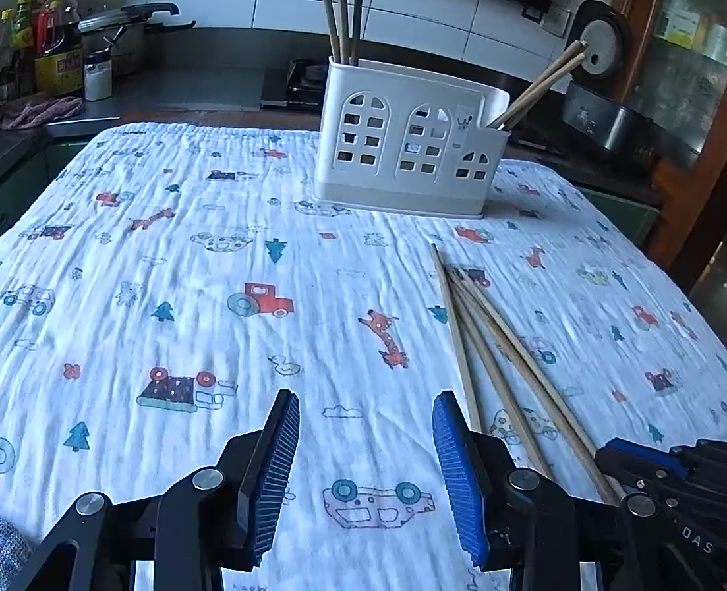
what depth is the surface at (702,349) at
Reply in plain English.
From where the picture was taken, the surface at (702,349) is about 33.8 centimeters away.
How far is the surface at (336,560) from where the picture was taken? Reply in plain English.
The depth of the surface at (336,560) is 15.5 centimeters.
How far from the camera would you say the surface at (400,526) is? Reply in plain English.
The surface at (400,526) lies at roughly 17.2 centimeters from the camera.
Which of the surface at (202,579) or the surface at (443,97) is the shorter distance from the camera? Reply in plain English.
In this photo, of the surface at (202,579) and the surface at (443,97), the one closer to the camera is the surface at (202,579).
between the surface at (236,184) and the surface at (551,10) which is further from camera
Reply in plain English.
Seen from the camera, of the surface at (236,184) and the surface at (551,10) the further one is the surface at (551,10).
